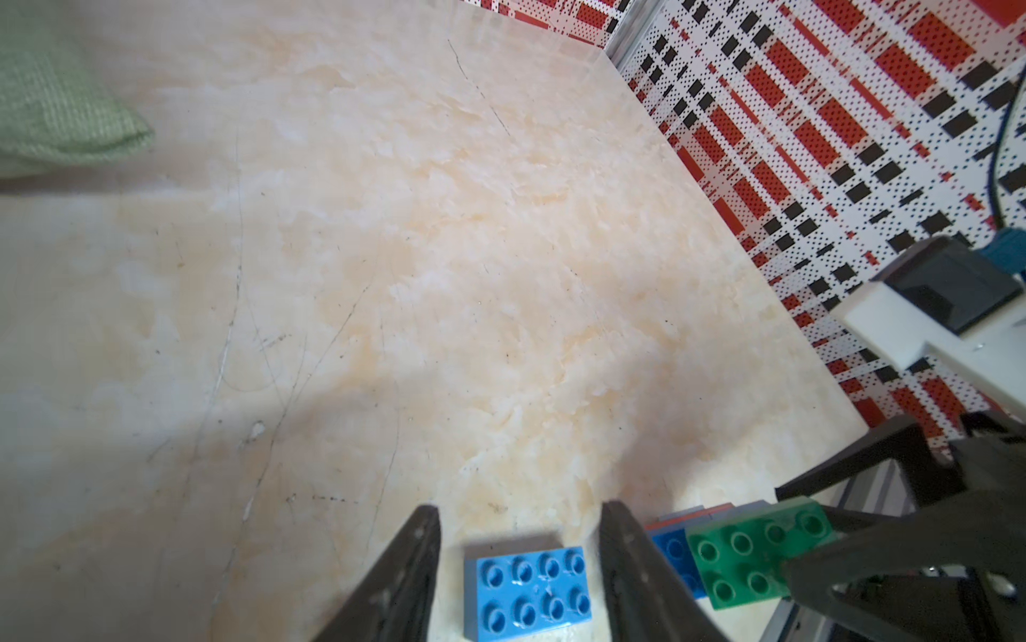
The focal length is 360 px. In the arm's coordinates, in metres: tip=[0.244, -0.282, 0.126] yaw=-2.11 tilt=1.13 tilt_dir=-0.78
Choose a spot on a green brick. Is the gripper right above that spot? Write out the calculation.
Green brick: pixel (743, 547)
Where the gripper would land: (412, 550)
Offset right in the image ≈ 0.138 m
Offset up in the image ≈ 0.000 m
Image right, in the arm's axes = (cos(yaw), sin(yaw)) = (cos(-2.11), sin(-2.11)) = (-0.513, -0.858)
Image up, in the arm's axes = (-sin(yaw), cos(yaw)) = (0.858, -0.513)
Move = offset right × image right + offset up × image up = 0.138 × (-0.513, -0.858) + 0.000 × (0.858, -0.513) = (-0.071, -0.118) m
Target = tip + move = (0.244, -0.282) + (-0.071, -0.118) = (0.173, -0.400) m
Length of the move = √((-0.071)² + (-0.118)²) = 0.138 m
Lined up (within 0.02 m)? 0.138 ≥ 0.02, so no
